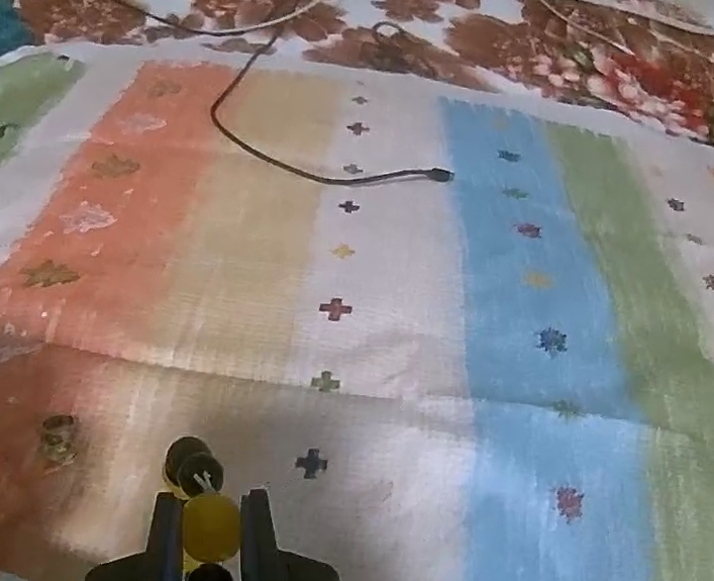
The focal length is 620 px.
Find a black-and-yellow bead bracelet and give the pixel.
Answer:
[211, 574]

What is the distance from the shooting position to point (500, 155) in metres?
0.566

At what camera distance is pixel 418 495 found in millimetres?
303

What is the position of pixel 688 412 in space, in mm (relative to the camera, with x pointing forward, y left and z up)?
(371, -227, -72)

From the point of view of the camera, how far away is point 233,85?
602 mm

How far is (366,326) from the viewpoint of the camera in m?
0.383

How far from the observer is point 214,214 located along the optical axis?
0.449 meters

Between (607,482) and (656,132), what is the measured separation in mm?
523

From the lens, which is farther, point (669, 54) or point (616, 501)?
point (669, 54)

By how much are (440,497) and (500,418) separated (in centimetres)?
6.4

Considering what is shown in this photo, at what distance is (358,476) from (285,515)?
4.3 centimetres

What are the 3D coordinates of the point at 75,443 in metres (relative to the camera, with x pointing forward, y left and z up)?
(0.296, 0.147, -0.079)

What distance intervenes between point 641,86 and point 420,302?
567 millimetres

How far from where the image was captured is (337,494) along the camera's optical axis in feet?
0.981

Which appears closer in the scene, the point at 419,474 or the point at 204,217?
the point at 419,474

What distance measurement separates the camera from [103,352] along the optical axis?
0.343m

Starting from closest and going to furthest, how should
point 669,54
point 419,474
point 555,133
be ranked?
point 419,474 < point 555,133 < point 669,54

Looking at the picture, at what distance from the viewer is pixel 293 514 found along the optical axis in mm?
288
